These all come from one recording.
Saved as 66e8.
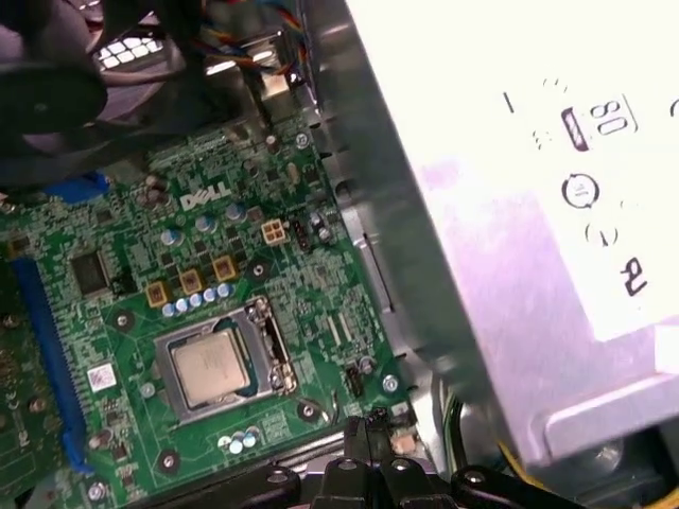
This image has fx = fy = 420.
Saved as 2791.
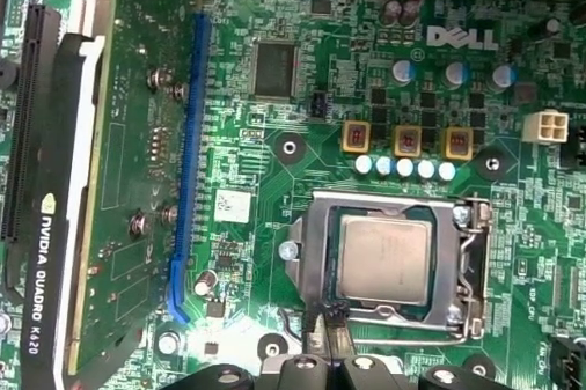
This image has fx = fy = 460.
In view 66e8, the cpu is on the left.
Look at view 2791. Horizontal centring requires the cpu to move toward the left.
